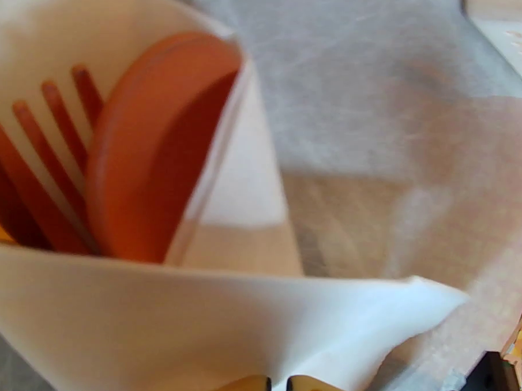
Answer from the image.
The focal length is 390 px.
Question: Estimate the camera's range to the reddish-brown round-bowled plastic spoon @ (156, 146).
Answer: 2.6 inches

Question: to point at the thin white paper napkin @ (126, 321) how must the gripper move in left right and up down
Answer: 0.8 inches left; 1.2 inches up

Question: lateral offset of the slim orange fork @ (44, 146) from the gripper fingers?
Answer: 1.3 inches left

Question: Tell me the sideways distance I'd have to cover to line up with the reddish-brown round-bowled plastic spoon @ (156, 146).
Answer: 0.6 inches left

